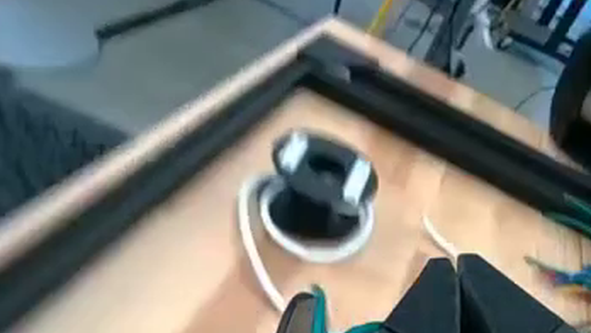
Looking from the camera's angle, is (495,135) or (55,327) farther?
(495,135)

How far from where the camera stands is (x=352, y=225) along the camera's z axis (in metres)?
0.341

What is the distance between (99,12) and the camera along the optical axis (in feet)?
6.592

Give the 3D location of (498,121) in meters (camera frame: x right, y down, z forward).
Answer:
(0.214, -0.048, 0.557)

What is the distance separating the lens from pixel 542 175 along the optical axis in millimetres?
461

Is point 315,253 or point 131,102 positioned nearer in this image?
point 315,253

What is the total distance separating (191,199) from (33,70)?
1474 millimetres

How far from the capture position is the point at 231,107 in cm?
38.6

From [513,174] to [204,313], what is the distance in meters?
0.291

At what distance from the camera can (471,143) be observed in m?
0.466

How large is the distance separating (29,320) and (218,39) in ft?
6.470

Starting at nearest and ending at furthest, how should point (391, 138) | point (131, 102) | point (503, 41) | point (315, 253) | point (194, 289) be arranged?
point (194, 289) → point (315, 253) → point (391, 138) → point (131, 102) → point (503, 41)

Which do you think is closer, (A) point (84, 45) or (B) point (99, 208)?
(B) point (99, 208)

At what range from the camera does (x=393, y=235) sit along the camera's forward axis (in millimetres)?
356

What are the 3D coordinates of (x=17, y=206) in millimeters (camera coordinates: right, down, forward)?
(-235, 35, 522)

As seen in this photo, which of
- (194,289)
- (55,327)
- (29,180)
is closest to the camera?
(55,327)

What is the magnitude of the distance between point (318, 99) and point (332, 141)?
114mm

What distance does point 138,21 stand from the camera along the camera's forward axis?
2043mm

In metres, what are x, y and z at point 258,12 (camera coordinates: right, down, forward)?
(-0.143, -0.659, 2.461)

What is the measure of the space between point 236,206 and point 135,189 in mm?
60

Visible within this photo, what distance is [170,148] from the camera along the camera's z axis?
33.2 centimetres

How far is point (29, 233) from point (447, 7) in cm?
186.0

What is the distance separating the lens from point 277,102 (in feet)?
1.411
